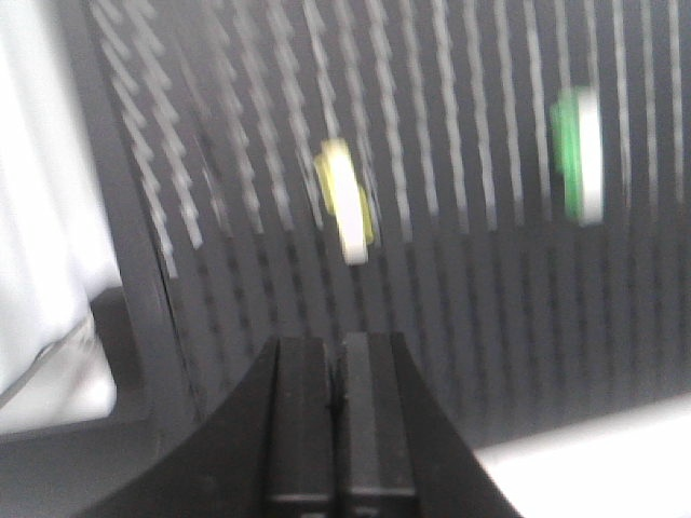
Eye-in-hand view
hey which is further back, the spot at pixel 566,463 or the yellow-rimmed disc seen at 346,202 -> the spot at pixel 566,463
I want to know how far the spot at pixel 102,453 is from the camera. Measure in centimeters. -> 31.3 centimeters
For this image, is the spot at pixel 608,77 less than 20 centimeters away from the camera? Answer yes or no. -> no
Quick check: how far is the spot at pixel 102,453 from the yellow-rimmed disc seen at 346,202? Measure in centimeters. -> 20.7 centimeters
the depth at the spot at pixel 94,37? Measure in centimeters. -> 25.1 centimeters
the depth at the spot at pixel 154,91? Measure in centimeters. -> 25.9 centimeters
